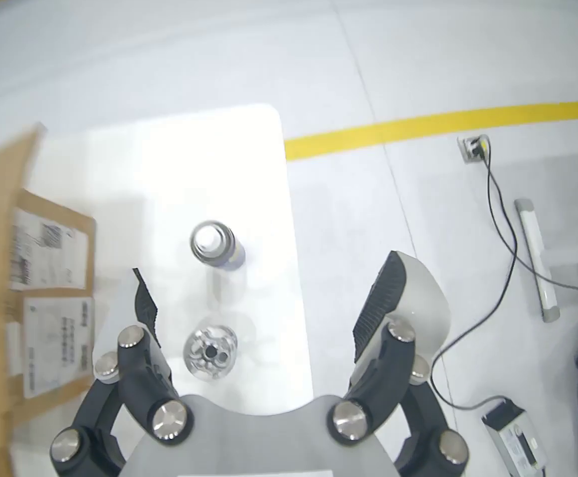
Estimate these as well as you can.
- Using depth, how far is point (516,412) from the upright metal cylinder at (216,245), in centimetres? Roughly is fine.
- Around 118 cm
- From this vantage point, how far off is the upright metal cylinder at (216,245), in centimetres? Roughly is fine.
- Around 22 cm
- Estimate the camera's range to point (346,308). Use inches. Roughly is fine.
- Around 34 in
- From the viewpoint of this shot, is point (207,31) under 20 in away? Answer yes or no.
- No
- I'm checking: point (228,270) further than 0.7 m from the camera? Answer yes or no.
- No
